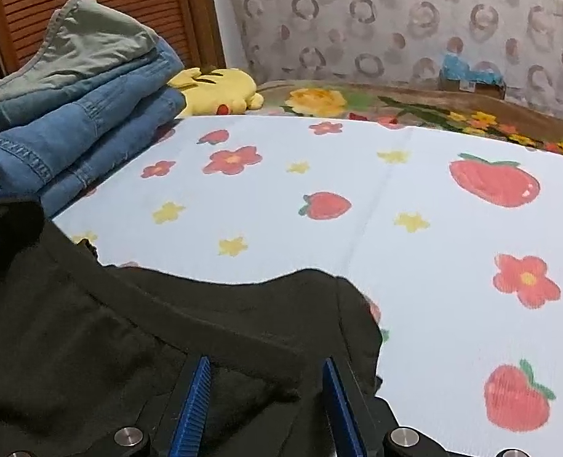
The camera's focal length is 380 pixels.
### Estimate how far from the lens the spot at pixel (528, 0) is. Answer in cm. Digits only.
139.0

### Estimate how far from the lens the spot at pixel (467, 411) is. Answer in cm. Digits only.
13.3

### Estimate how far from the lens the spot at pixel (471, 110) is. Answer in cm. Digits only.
118.0

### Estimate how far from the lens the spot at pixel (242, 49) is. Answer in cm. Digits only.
232.3

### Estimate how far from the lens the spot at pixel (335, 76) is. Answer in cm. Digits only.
215.4

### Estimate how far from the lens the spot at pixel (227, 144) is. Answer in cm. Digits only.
36.7

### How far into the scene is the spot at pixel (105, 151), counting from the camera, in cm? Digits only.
35.6

